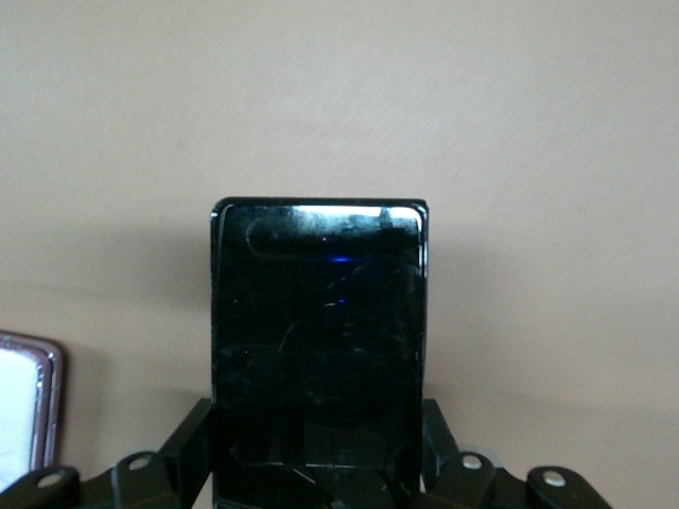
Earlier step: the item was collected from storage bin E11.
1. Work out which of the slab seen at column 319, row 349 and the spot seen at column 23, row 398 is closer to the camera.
The slab.
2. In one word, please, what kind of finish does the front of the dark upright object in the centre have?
Glossy
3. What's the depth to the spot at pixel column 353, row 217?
~5.0 in.
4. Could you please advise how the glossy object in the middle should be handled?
Hold it gently by its side edges, without squeezing hard, so the glossy face isn't scratched or cracked.
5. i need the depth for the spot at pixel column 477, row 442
~7.2 in.
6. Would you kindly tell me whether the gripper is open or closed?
Closed around an object
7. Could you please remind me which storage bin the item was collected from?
Bin E11
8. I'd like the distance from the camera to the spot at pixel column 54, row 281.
~6.7 in.
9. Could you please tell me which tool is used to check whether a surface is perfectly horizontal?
A spirit level
